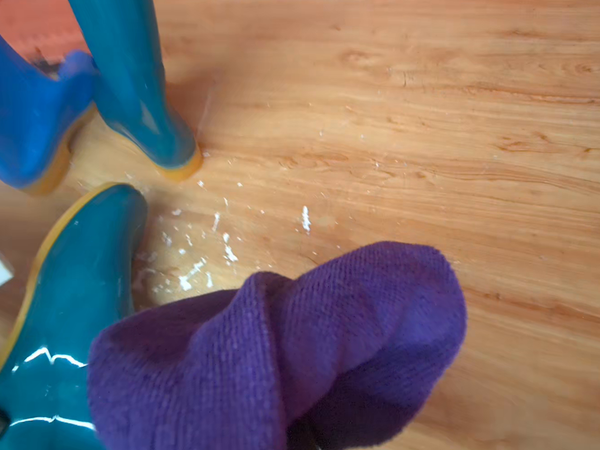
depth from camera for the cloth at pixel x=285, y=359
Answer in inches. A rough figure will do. About 3 inches.
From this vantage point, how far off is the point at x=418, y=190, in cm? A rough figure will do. About 35 centimetres.
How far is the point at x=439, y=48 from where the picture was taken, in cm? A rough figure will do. About 45 centimetres.
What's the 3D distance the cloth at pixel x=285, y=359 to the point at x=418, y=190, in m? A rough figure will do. About 0.32 metres.
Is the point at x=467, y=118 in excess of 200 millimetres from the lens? Yep.
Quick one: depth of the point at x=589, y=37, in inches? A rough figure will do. About 17 inches.
